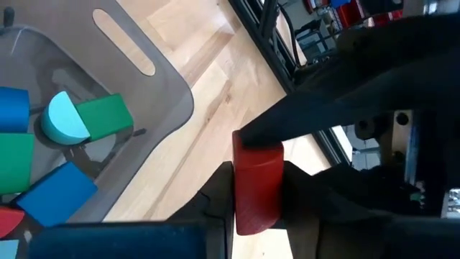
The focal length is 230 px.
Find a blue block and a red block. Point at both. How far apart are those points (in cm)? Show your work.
Blue block: pixel (58, 194), depth ≈ 15.4 cm
Red block: pixel (256, 183), depth ≈ 8.3 cm
Difference across the image ≈ 12.7 cm
Depth difference = 15.4 − 8.3 = 7.1 cm
Distance = √(difference across the image² + depth difference²) = √(12.7² + 7.1²) = 14.5 cm
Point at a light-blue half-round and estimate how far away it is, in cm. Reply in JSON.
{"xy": [65, 118], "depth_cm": 15.8}
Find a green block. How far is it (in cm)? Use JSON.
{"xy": [104, 114], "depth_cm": 18.7}
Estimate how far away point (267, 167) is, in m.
0.081
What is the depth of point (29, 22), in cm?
18.0
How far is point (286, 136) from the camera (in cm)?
8.7
